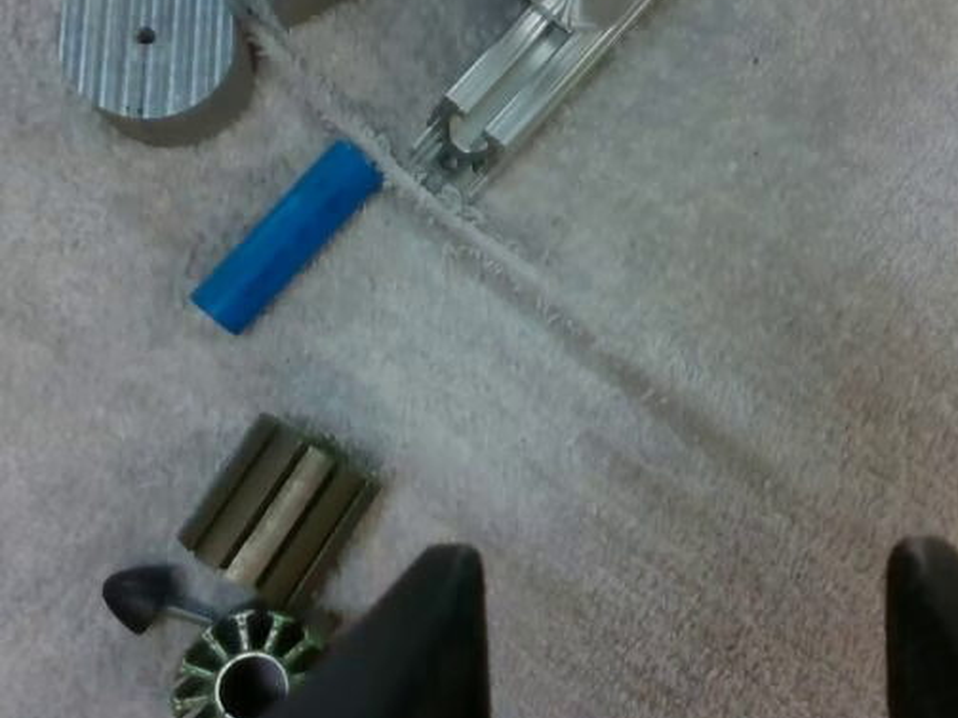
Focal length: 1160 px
**With x growing to the right, is centre_x minus the metal fixture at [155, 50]'s x less than zero? Format: JSON**
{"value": "no"}

**Drag the blue cylinder at [252, 275] horizontally toward the nearest side edge of the frame. Which of its sides is at the back, right or left? Format: JSON**
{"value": "right"}

